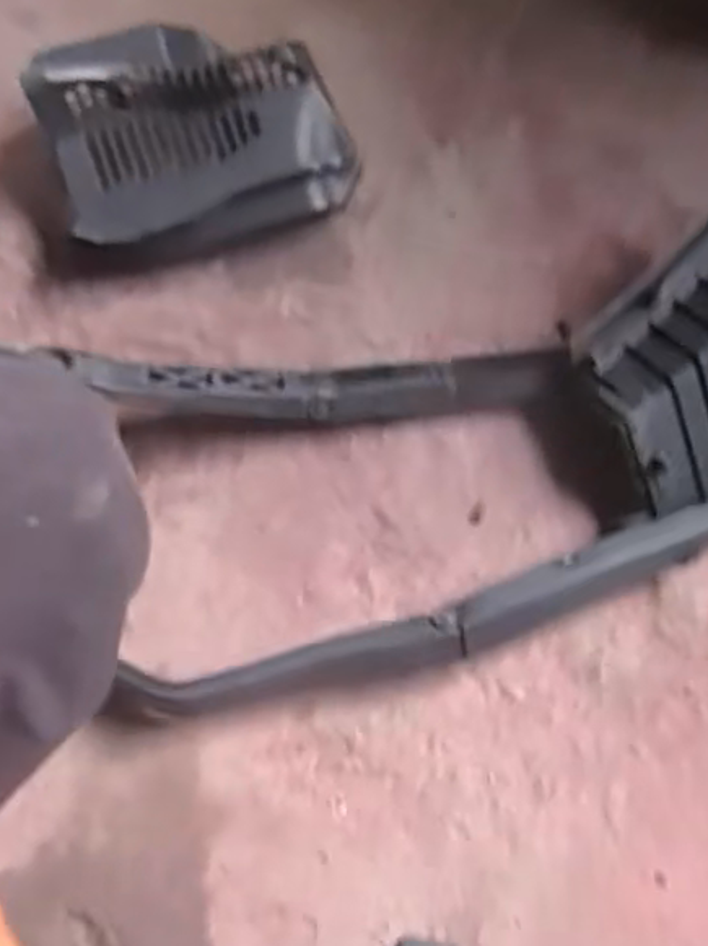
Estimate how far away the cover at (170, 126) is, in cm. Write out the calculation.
Endpoints: (47, 141), (353, 141)
True size ≈ 20.0 cm
Size in the image = 353 - 47 = 306 px
Focal length ≈ 1030 px
Depth = focal length × true size / size in the image = 1030 × 20.0 / 306 = 67.3 cm
